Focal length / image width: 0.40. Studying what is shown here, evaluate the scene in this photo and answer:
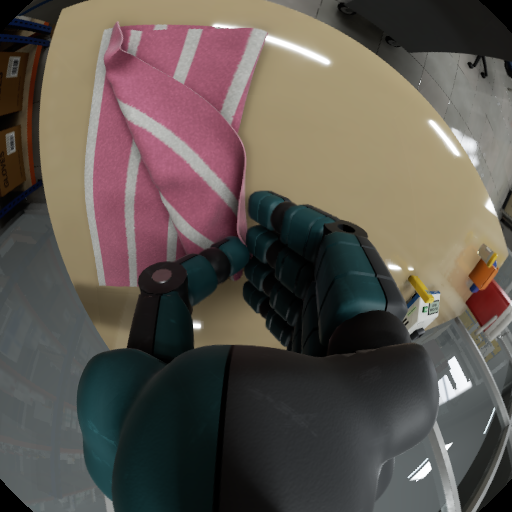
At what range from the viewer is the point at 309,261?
12.0cm

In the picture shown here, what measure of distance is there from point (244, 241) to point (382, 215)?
0.657 feet

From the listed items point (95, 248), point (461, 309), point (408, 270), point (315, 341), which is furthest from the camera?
point (461, 309)

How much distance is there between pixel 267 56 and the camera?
111mm

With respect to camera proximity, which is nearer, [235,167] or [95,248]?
[235,167]

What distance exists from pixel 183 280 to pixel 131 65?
17.5cm

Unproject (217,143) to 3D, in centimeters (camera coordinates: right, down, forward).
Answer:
(-3.2, -9.5, 15.2)

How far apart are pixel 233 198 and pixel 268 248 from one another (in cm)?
7.4

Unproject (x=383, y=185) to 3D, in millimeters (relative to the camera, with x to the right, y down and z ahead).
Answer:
(157, -87, 208)

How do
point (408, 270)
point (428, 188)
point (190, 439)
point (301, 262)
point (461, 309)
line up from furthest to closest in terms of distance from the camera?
1. point (461, 309)
2. point (408, 270)
3. point (428, 188)
4. point (301, 262)
5. point (190, 439)

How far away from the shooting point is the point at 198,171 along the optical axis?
16.1 centimetres

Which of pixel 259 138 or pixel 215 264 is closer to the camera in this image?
pixel 215 264

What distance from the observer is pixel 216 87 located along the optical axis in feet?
0.394

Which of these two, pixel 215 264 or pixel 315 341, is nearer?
pixel 315 341

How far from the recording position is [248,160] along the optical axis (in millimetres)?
172

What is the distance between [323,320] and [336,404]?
0.140 feet

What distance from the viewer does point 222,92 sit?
12.3 centimetres

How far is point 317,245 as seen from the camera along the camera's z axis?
102 millimetres

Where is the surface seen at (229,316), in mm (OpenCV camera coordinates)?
(-43, 98, 318)

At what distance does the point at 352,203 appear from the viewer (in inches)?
8.64

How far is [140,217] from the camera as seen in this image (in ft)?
0.607

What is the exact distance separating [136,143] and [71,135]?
8.1 centimetres

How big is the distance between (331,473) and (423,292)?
45.2 cm
